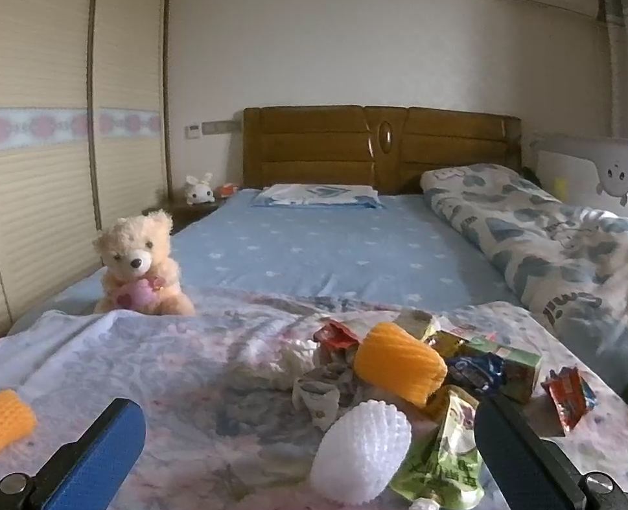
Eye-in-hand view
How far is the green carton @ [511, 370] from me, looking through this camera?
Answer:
14.4 in or so.
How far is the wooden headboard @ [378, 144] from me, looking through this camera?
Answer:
93.3 in or so.
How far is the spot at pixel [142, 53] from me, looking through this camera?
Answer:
85.0 in or so.
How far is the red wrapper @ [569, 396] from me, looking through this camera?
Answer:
12.5 in or so.
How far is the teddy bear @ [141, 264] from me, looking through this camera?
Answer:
24.2 in or so.
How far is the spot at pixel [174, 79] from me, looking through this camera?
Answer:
97.5 in or so.
